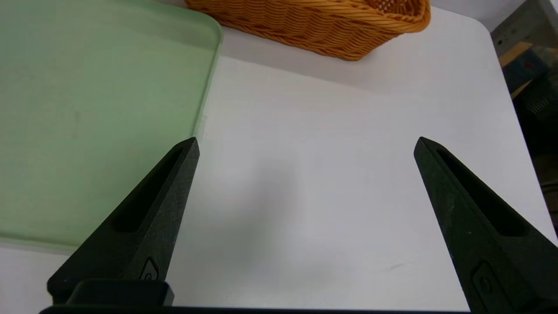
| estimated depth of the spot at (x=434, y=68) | 38.6 cm. |
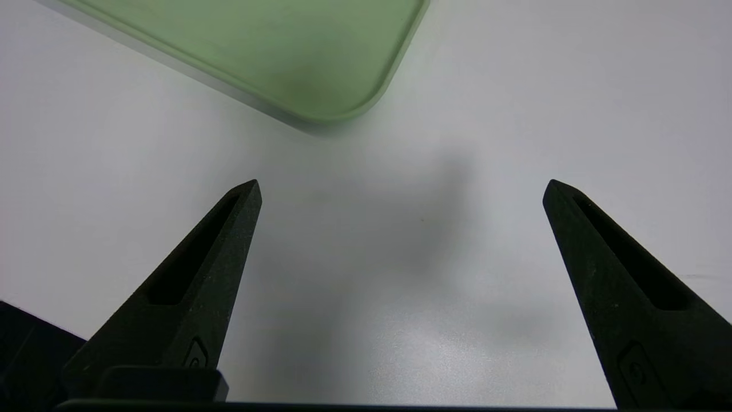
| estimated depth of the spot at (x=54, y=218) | 18.2 cm. |
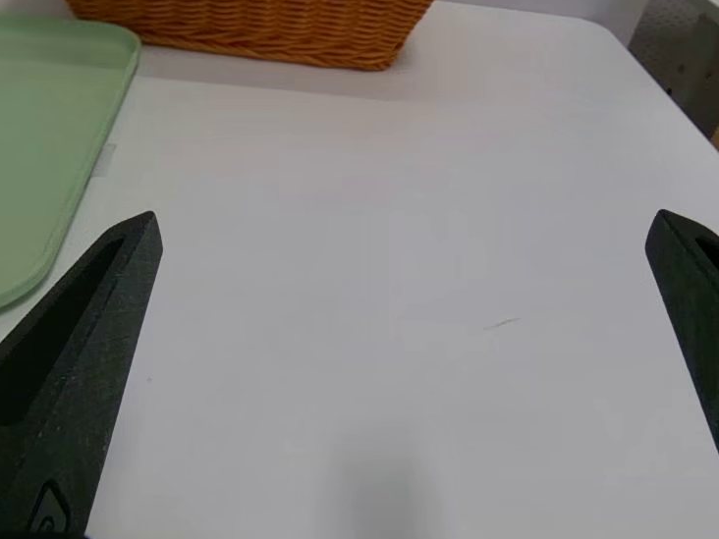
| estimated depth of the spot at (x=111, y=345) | 9.4 cm. |
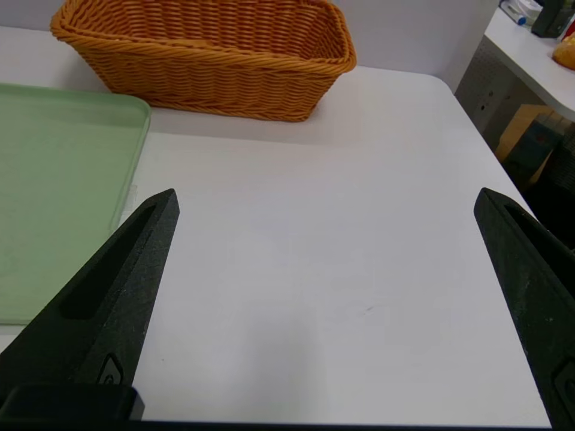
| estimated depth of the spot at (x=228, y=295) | 28.2 cm. |
